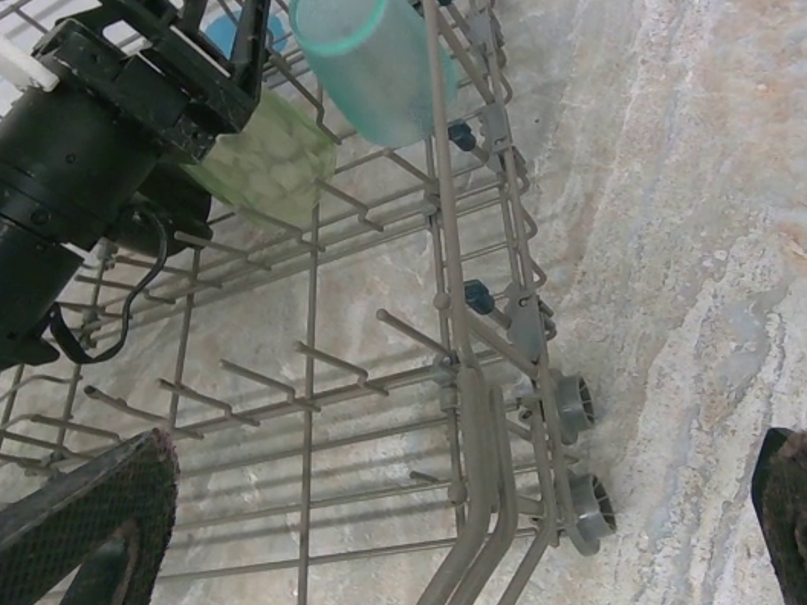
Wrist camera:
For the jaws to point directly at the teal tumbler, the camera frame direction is up.
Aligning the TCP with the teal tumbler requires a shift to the left.
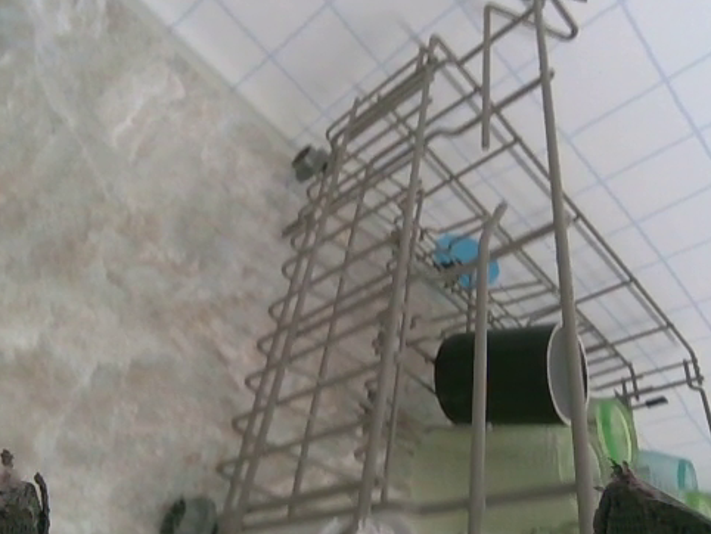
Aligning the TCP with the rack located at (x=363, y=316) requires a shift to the right.
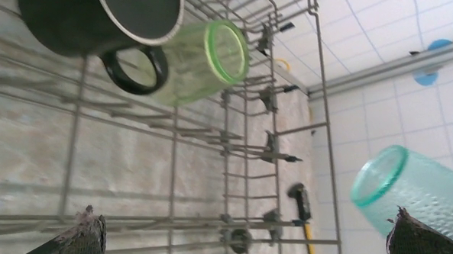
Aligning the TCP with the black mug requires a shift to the left.
